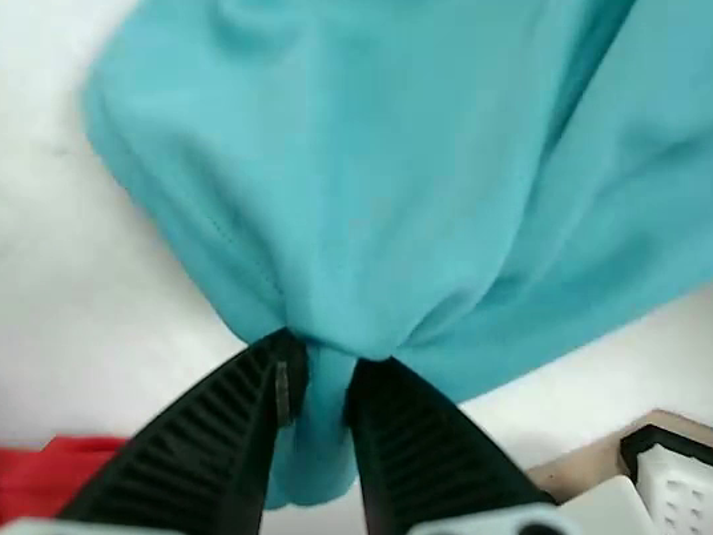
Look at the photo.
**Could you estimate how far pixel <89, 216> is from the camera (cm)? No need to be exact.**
Approximately 23 centimetres.

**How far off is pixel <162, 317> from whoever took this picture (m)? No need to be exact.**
Approximately 0.24 metres.

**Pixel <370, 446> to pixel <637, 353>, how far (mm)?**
Approximately 165 millimetres.

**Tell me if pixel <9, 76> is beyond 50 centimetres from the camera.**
Nope.

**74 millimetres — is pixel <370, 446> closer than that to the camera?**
Nope.

